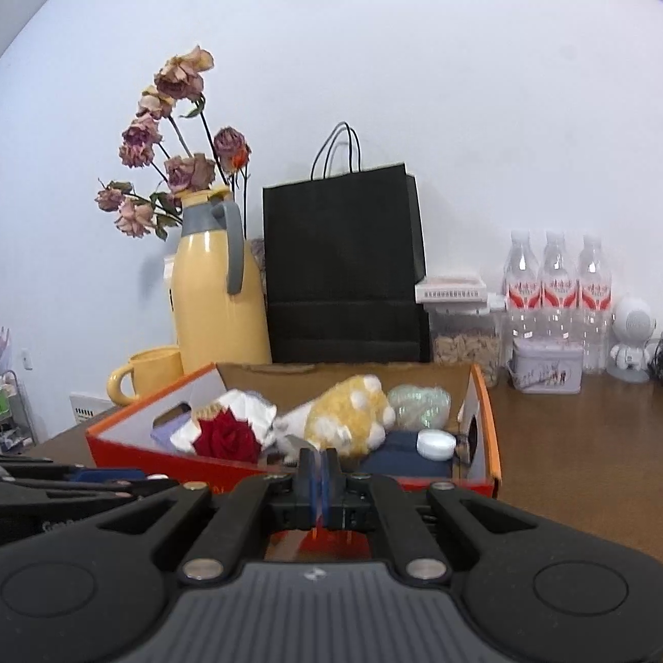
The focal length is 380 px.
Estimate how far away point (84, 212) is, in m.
0.929
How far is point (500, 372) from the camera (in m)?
0.531
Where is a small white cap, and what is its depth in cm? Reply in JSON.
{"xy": [436, 445], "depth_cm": 27.0}
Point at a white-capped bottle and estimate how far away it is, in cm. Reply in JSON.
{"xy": [558, 275], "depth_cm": 50.5}
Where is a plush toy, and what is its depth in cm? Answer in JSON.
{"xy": [351, 417], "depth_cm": 27.8}
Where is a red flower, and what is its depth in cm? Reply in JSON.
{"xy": [226, 438], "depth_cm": 28.9}
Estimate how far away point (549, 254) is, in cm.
51.5
